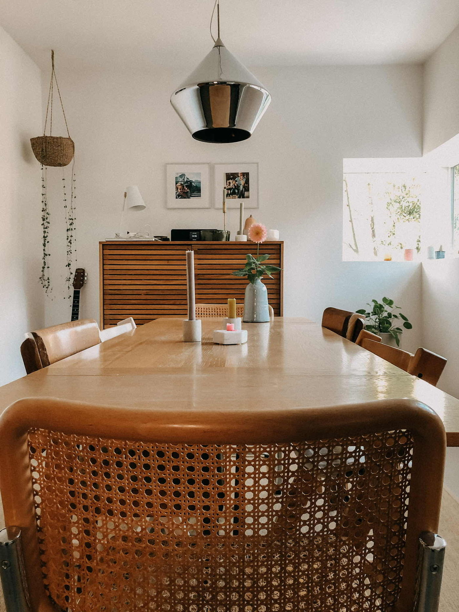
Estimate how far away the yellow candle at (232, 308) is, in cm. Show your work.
Edges: (231, 298), (232, 318)
Actual size ≈ 8.0 cm
Size in the image = √((232 − 231)² + (318 − 298)²) = 20 px
Focal length ≈ 460 px
Depth = focal length × actual size ÷ size in the image = 460 × 8.0 ÷ 20 = 184.0 cm
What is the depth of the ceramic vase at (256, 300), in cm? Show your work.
Edges: (257, 279), (257, 322)
Actual size ≈ 22.0 cm
Size in the image = 322 − 279 = 43 px
Depth = focal length × actual size ÷ size in the image = 460 × 22.0 ÷ 43 = 235.3 cm
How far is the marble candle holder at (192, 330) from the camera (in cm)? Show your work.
Edges: (192, 319), (192, 342)
Actual size ≈ 8.3 cm
Size in the image = 342 − 319 = 23 px
Depth = focal length × actual size ÷ size in the image = 460 × 8.3 ÷ 23 = 166.0 cm
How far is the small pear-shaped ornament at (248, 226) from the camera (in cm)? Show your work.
Edges: (253, 217), (242, 233)
Actual size ≈ 17.7 cm
Size in the image = √((253 − 242)² + (233 − 217)²) = 19 px
Depth = focal length × actual size ÷ size in the image = 460 × 17.7 ÷ 19 = 428.5 cm
